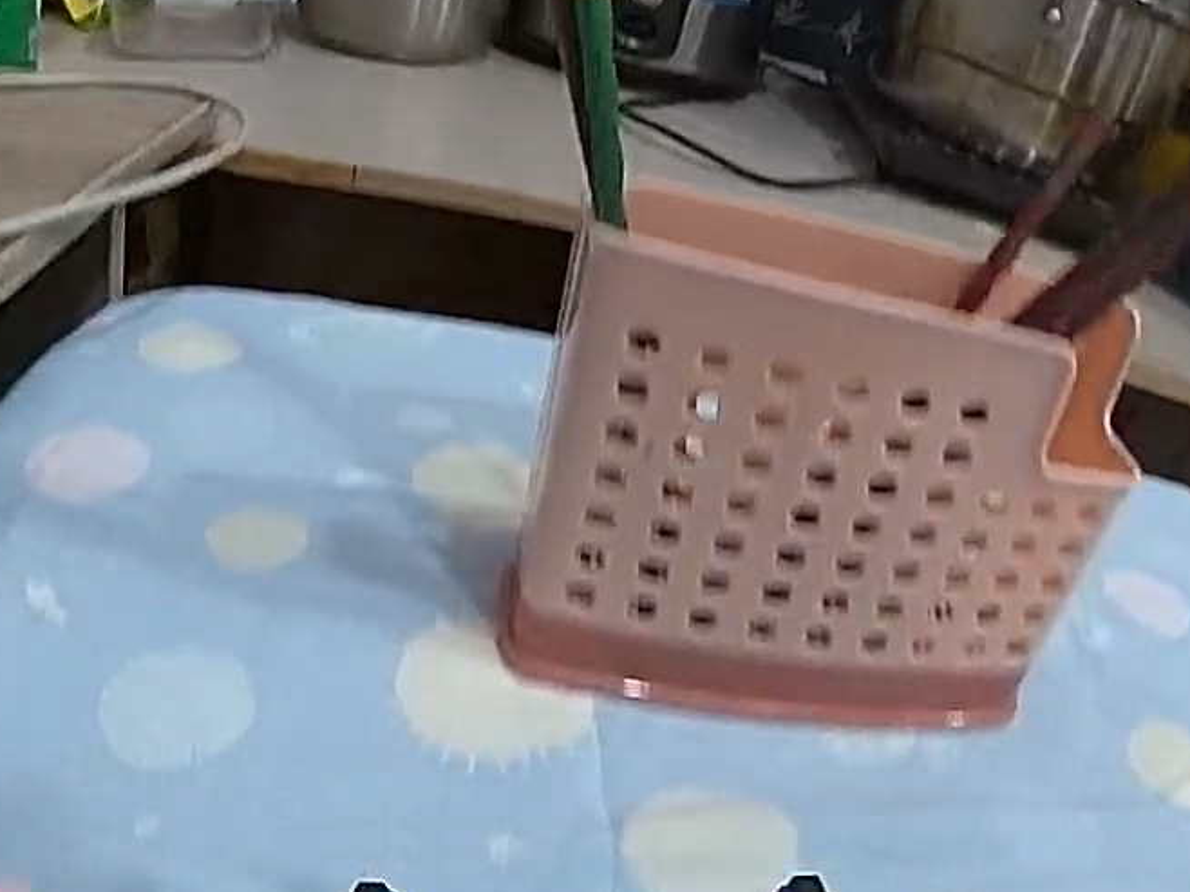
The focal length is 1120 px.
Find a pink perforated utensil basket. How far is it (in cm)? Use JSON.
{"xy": [816, 491], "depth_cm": 31.2}
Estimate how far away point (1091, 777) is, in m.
0.369
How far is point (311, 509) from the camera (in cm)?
39.7
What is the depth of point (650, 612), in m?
0.343
